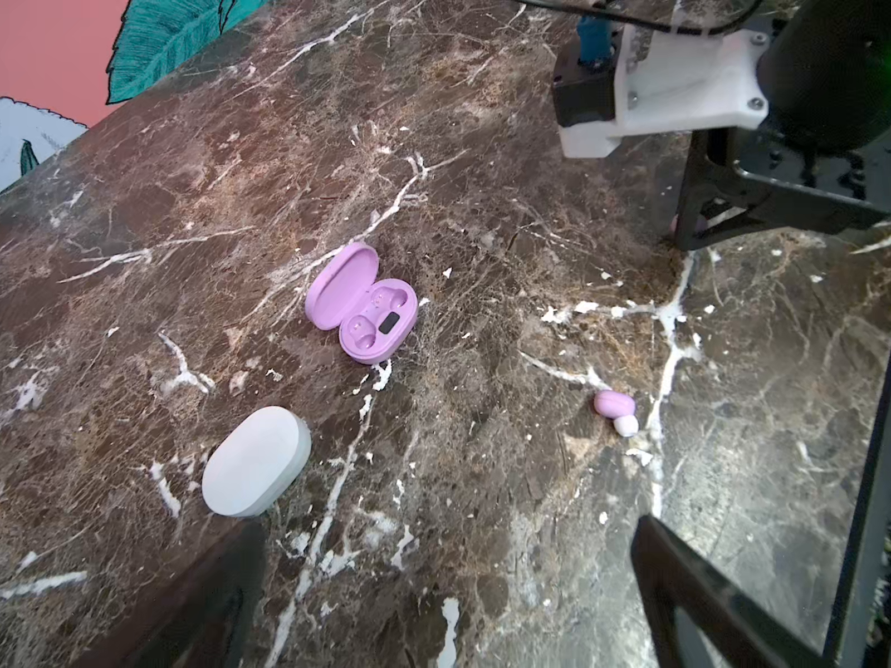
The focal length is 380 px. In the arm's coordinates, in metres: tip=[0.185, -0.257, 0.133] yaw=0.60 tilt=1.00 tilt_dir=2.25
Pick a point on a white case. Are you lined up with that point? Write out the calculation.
White case: pixel (255, 462)
Going straight down, the gripper lands at: (468, 547)
Error right in the image: about -0.114 m
Error up in the image: about 0.039 m
Image right, in the arm's axes = (cos(yaw), sin(yaw)) = (cos(0.60), sin(0.60)) = (0.825, 0.565)
Image up, in the arm's axes = (-sin(yaw), cos(yaw)) = (-0.565, 0.825)
Move = error right * image right + error up * image up = -0.114 * (0.825, 0.565) + 0.039 * (-0.565, 0.825) = (-0.116, -0.032) m
Target = tip + move = (0.185, -0.257) + (-0.116, -0.032) = (0.069, -0.289) m
Distance to move = sqrt((-0.116)^2 + (-0.032)^2) = 0.120 m
Lined up (within 0.02 m)? 0.120 >= 0.02, so no
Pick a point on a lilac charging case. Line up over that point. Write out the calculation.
Lilac charging case: pixel (363, 306)
Going straight down, the gripper lands at: (468, 547)
Error right in the image: about -0.064 m
Error up in the image: about 0.133 m
Image right, in the arm's axes = (cos(yaw), sin(yaw)) = (cos(0.60), sin(0.60)) = (0.825, 0.565)
Image up, in the arm's axes = (-sin(yaw), cos(yaw)) = (-0.565, 0.825)
Move = error right * image right + error up * image up = -0.064 * (0.825, 0.565) + 0.133 * (-0.565, 0.825) = (-0.128, 0.074) m
Target = tip + move = (0.185, -0.257) + (-0.128, 0.074) = (0.057, -0.183) m
Distance to move = sqrt((-0.128)^2 + 0.074^2) = 0.148 m
Lined up before the move (within 0.02 m)? 0.148 >= 0.02, so no
